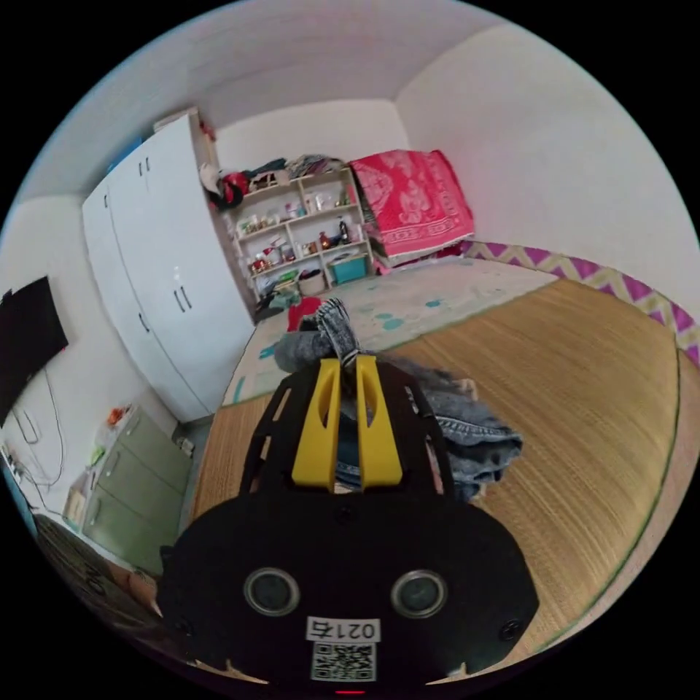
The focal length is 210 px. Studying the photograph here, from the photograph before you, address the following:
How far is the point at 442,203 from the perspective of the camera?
1.643 m

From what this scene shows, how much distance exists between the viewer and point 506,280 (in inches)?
50.94

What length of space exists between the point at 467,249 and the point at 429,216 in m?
0.594

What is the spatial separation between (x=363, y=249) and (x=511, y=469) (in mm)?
2333

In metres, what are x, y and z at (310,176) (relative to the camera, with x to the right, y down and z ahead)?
(-0.432, -1.810, 1.590)

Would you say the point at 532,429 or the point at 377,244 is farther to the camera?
the point at 377,244

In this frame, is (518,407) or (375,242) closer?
(518,407)

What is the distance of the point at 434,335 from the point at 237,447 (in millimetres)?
1055

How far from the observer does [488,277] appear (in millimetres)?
1415

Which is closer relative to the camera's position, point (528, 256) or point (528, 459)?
point (528, 459)

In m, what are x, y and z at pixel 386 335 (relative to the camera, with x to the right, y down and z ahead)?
(0.177, -0.117, 1.138)

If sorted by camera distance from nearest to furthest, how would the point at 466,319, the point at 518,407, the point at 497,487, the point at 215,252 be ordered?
1. the point at 497,487
2. the point at 518,407
3. the point at 466,319
4. the point at 215,252

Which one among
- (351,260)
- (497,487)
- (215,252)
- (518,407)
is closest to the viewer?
(497,487)

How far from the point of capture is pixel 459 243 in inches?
74.64

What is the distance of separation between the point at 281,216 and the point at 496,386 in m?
2.468

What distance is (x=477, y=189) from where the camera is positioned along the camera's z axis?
1400mm

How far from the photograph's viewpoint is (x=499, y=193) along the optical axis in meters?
1.211

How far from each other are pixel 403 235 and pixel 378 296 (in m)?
0.756

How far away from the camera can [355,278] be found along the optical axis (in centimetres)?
228.8

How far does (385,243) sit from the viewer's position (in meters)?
1.833

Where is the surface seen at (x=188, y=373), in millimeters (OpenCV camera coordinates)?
(-1827, 185, 1860)

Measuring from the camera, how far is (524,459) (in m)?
0.420

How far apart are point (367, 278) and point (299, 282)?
77.0cm
